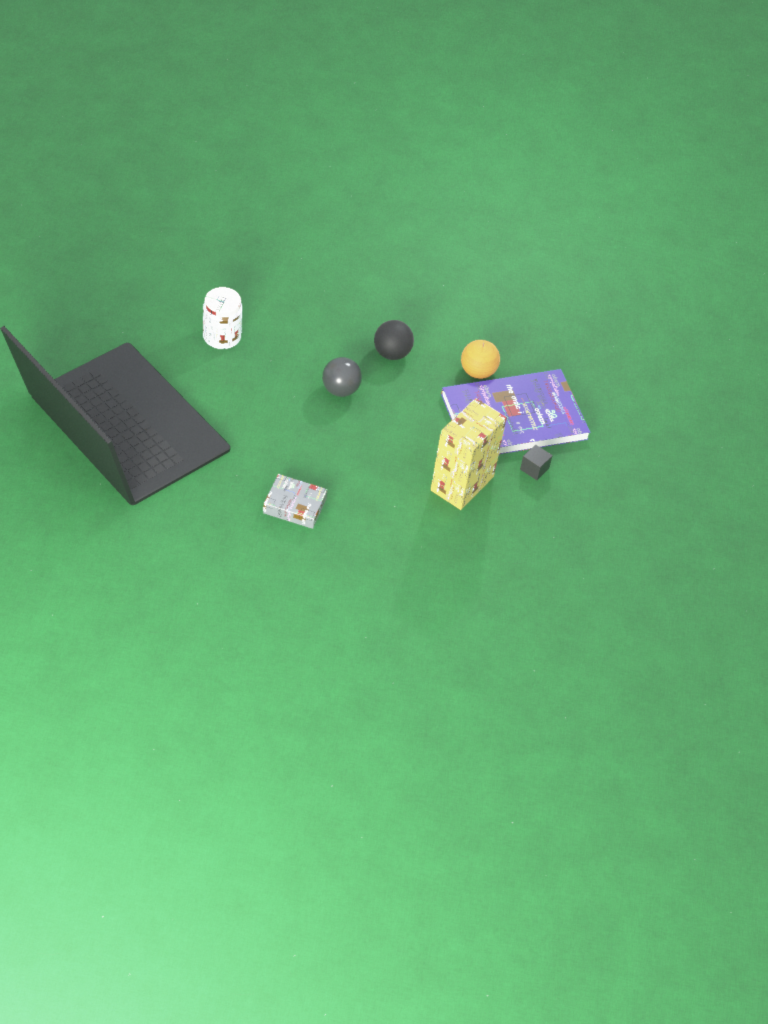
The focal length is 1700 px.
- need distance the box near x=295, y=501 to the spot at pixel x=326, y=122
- 1.04 m
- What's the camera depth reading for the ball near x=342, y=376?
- 3.04 m
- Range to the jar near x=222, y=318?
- 3.08 m
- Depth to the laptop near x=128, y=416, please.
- 3.00 m
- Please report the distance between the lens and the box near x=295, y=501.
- 2.90 m
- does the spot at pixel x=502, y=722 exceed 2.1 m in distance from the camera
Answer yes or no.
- yes
